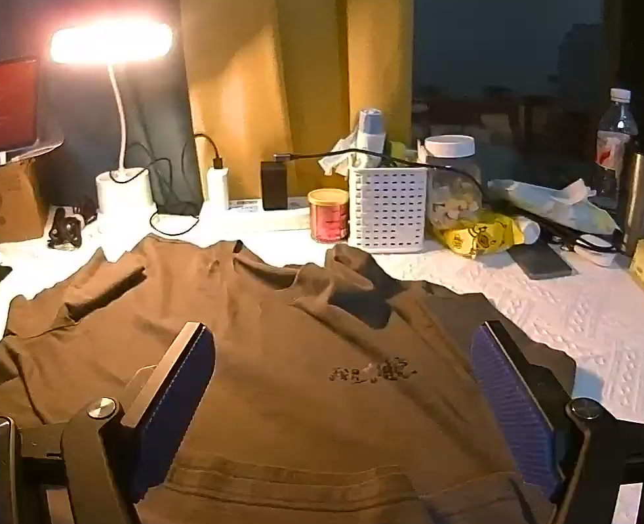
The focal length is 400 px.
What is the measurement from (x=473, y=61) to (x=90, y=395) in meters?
0.805

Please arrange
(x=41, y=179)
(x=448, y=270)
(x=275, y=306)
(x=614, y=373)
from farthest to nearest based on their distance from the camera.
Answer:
(x=41, y=179) > (x=448, y=270) > (x=275, y=306) > (x=614, y=373)

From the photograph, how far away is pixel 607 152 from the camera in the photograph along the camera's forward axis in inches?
18.68

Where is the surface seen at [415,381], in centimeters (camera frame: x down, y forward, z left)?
(9.8, 31.4, -7.5)

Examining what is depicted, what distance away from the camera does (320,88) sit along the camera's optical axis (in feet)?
1.787

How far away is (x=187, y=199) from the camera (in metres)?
0.640

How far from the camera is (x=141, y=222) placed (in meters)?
0.582

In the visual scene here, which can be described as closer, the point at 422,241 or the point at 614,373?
the point at 614,373

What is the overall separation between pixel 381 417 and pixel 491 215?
32.9cm

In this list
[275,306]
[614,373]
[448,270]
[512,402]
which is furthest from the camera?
[448,270]

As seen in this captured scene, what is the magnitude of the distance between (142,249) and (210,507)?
1.158 feet

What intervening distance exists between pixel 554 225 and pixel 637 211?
129 mm

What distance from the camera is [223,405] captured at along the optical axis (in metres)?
0.301

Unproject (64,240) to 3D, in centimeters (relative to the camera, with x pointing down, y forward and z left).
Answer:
(-2.1, 51.8, 38.6)

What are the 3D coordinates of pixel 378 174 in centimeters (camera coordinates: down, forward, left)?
(-10.3, 47.0, -6.6)

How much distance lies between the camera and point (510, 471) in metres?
0.222

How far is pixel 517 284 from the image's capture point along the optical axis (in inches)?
17.05

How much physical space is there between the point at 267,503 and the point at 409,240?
0.369 m

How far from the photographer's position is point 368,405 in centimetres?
30.1

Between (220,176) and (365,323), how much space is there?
318 mm

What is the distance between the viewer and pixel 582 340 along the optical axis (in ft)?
1.096

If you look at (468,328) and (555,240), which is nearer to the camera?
(468,328)

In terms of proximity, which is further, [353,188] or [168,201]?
[168,201]
